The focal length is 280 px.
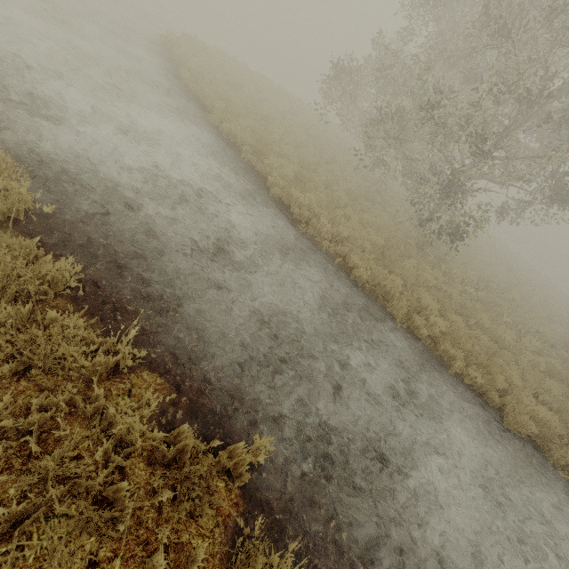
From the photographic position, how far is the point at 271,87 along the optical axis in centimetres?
2317

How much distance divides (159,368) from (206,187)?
5400mm

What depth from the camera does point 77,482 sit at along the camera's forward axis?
2363 mm

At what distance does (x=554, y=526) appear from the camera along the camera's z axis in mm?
5617

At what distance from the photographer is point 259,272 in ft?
20.2

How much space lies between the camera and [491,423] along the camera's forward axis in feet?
22.7

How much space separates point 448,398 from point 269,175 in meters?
8.52

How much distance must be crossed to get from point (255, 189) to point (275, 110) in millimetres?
11923

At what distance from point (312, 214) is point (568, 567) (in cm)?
935

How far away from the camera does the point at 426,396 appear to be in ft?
20.7

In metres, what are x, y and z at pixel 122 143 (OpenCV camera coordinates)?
(-3.89, -3.38, 6.83)

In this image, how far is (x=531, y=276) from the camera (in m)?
31.2

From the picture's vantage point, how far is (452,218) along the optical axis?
36.3 feet

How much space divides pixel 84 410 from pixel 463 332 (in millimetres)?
8838

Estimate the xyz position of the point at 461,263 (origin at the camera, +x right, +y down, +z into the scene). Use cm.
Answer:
(941, -111, 1509)

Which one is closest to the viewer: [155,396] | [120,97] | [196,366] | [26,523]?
[26,523]

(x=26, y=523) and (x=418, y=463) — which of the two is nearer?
(x=26, y=523)

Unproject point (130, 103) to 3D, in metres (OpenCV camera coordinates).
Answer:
(-4.68, -5.49, 8.64)

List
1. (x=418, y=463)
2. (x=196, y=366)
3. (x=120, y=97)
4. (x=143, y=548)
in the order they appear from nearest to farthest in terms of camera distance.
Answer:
1. (x=143, y=548)
2. (x=196, y=366)
3. (x=418, y=463)
4. (x=120, y=97)

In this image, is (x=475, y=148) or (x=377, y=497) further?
(x=475, y=148)

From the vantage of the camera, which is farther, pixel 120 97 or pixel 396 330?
pixel 120 97
